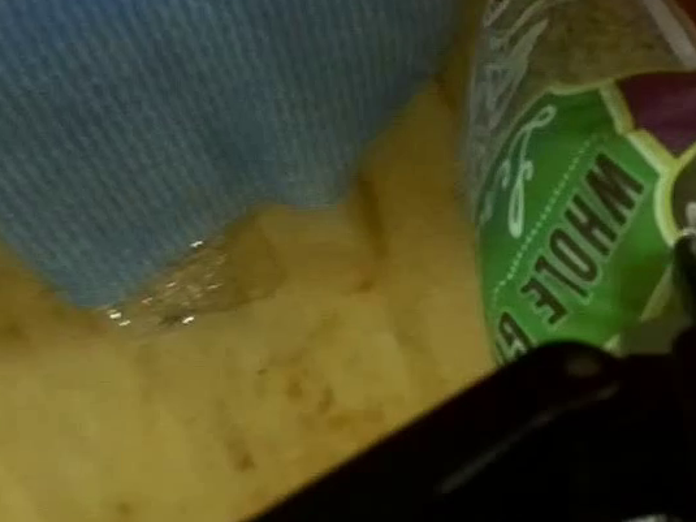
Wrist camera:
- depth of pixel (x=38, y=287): 22.4 in
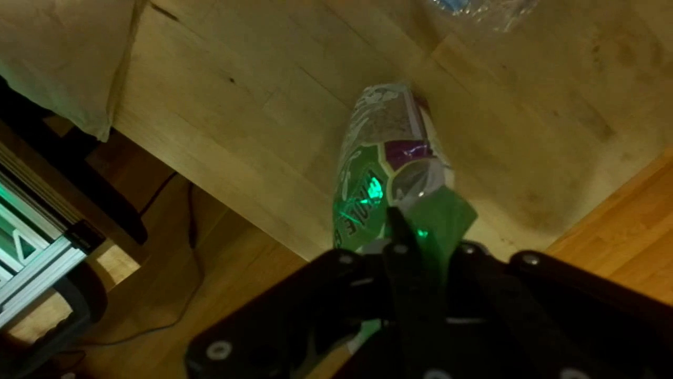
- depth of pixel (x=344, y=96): 12.3 in
